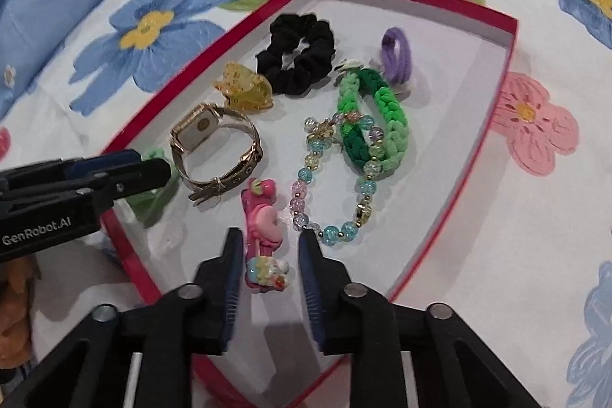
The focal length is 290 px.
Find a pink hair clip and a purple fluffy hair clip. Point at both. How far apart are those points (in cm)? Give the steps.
Pink hair clip: at (266, 273), depth ≈ 12.6 cm
Purple fluffy hair clip: at (389, 59), depth ≈ 17.3 cm
Difference in the image plane ≈ 14.5 cm
Depth difference = 17.3 − 12.6 = 4.7 cm
Distance = √(difference in the image plane² + depth difference²) = √(14.5² + 4.7²) = 15.2 cm
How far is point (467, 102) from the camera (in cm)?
14.7
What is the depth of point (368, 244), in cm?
12.8
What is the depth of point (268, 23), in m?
0.250
